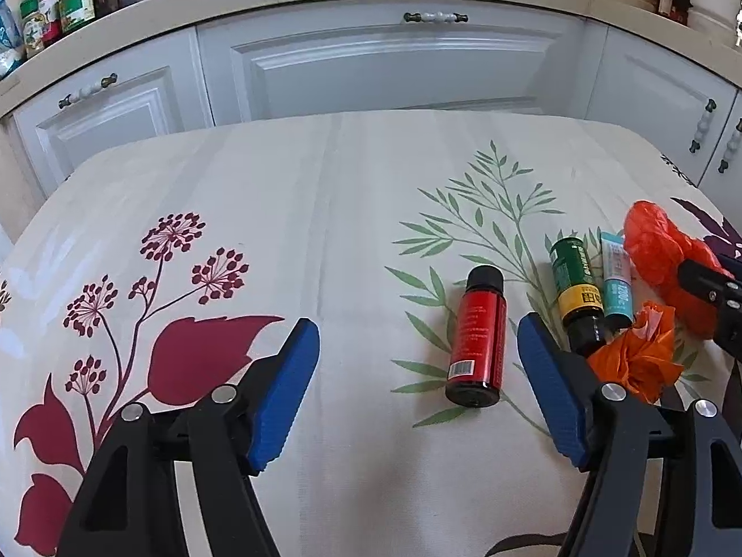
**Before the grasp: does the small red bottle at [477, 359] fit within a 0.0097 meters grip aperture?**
No.

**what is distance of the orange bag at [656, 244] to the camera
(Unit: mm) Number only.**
172

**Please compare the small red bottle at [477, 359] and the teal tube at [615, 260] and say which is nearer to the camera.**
small red bottle

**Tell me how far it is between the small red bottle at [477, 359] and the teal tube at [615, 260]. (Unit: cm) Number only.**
13.0

